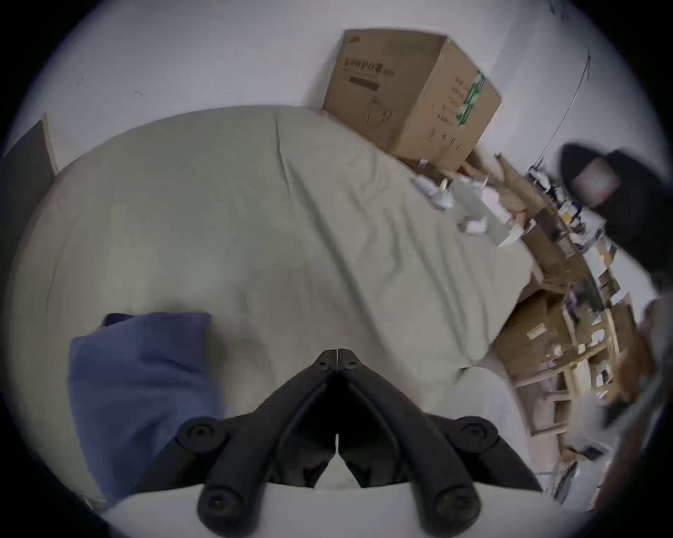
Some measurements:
Of the point at x=486, y=335 and the point at x=187, y=361, the one with the larger depth is the point at x=486, y=335.
The distance of the point at x=287, y=151 from the point at x=316, y=325 is about 40 centimeters.
Of the point at x=192, y=151 and the point at x=341, y=254, the more distant from the viewpoint is the point at x=192, y=151.
